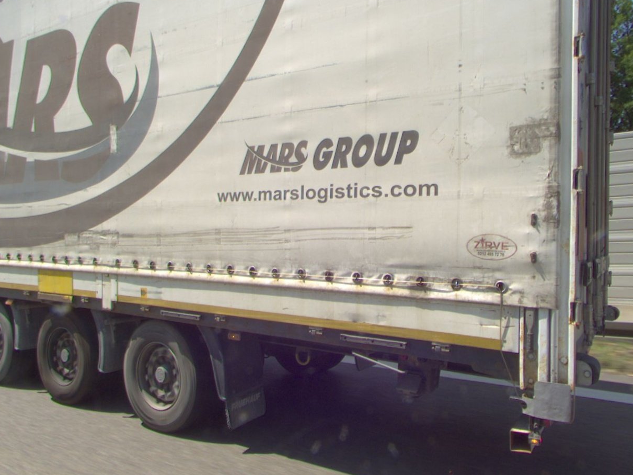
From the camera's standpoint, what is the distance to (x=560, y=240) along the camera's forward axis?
95.4 inches

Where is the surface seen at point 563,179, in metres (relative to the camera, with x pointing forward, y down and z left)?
(2.41, -0.26, -1.17)

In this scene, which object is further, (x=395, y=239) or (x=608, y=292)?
(x=395, y=239)

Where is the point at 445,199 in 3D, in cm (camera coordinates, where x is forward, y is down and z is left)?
(273, -19, -69)

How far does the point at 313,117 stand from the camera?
10.4 feet

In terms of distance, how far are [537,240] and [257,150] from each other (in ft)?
5.98

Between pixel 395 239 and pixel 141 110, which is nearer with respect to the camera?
pixel 395 239

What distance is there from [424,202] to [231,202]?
138 cm

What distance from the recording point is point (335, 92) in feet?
10.1

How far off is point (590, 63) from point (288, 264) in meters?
1.94

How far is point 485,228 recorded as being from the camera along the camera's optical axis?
8.58 ft

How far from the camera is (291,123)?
3239mm

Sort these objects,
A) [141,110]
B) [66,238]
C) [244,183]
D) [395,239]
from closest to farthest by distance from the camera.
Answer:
[395,239] < [244,183] < [141,110] < [66,238]

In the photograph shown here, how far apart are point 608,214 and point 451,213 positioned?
0.72m

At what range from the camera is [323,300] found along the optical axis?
10.2 ft

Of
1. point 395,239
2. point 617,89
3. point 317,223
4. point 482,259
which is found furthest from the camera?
point 317,223

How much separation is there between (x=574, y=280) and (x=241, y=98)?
7.57ft

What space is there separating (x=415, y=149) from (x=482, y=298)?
835 mm

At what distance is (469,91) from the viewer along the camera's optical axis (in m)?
2.64

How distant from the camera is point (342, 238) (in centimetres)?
306

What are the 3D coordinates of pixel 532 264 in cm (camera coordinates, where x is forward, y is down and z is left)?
(249, 13, -105)

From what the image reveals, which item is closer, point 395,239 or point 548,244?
point 548,244

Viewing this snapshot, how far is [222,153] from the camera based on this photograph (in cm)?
355
